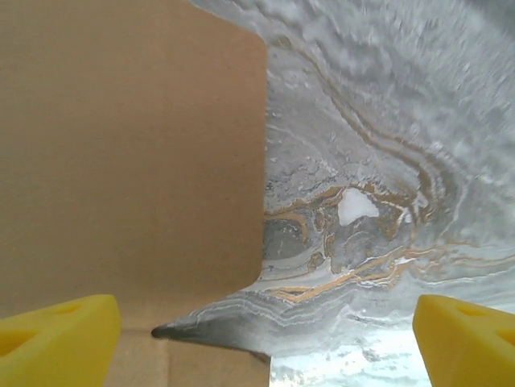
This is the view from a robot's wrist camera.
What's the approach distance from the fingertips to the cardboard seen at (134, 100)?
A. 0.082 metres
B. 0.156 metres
A. 0.082 metres
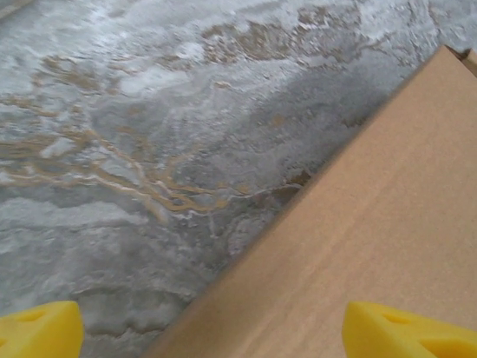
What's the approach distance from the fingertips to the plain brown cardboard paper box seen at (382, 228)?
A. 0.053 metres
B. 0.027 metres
A. 0.053 metres
